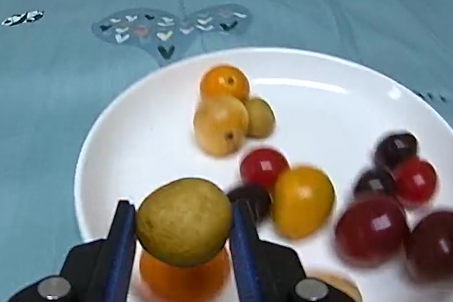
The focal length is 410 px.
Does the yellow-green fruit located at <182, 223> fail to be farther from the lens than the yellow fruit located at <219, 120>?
Yes.
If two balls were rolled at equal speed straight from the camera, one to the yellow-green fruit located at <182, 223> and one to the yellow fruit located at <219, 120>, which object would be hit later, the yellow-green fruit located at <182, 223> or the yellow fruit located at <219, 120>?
The yellow fruit.
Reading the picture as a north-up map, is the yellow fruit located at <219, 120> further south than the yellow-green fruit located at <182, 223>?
No.
